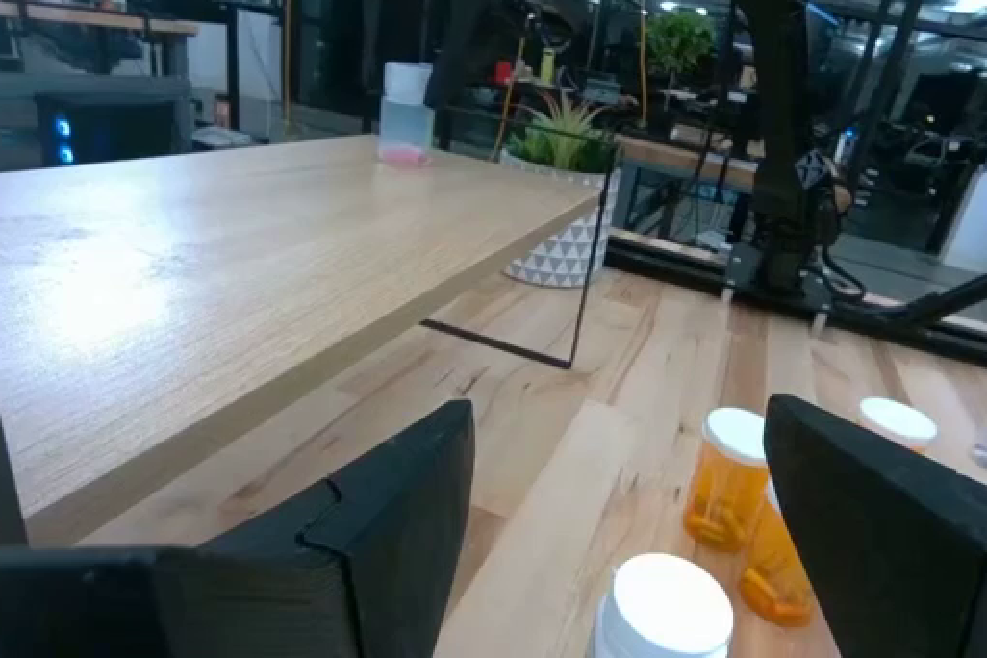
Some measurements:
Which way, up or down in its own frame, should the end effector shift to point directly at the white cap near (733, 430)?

down

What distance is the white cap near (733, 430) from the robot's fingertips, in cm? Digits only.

24

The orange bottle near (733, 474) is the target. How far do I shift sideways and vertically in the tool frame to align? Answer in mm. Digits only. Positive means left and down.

[-78, 129]

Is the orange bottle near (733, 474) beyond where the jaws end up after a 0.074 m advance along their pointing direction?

yes

